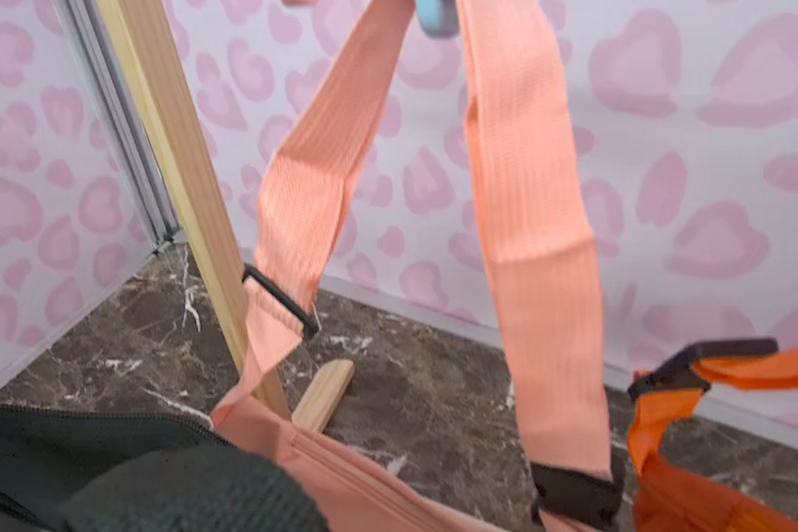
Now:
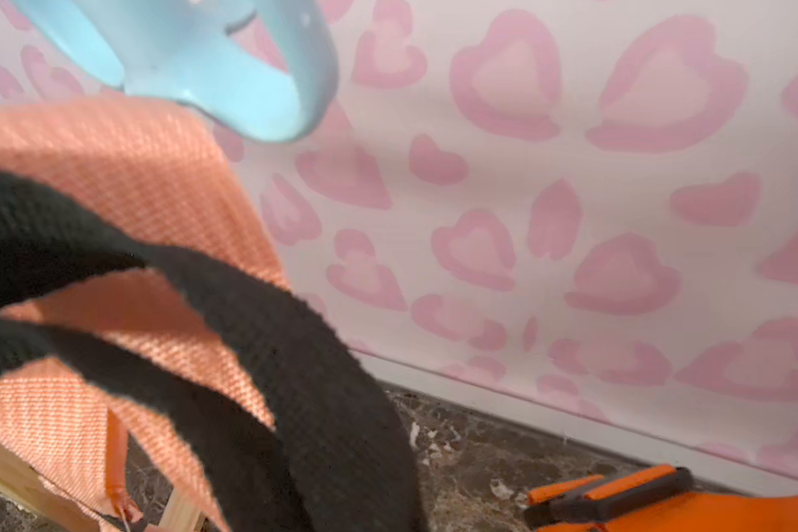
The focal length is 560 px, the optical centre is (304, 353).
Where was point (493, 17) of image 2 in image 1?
[632, 15]
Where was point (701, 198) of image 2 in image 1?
[791, 167]
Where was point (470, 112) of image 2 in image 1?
[602, 93]
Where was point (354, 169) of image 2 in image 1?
hidden
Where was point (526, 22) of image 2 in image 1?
[657, 20]
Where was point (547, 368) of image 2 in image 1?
[639, 335]
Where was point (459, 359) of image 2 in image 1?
hidden
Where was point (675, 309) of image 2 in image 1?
[762, 272]
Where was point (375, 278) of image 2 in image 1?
hidden
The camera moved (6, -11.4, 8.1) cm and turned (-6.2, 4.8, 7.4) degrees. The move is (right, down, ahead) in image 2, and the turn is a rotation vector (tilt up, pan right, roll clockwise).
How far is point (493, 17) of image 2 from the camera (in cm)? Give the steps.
Match in image 1: (632, 15)
Lens distortion: small, but non-square pixels can throw off triangulation
Depth: about 27.0 cm
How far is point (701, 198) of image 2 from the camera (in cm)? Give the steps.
Match in image 1: (791, 167)
Lens distortion: small, but non-square pixels can throw off triangulation
Depth: about 28.6 cm
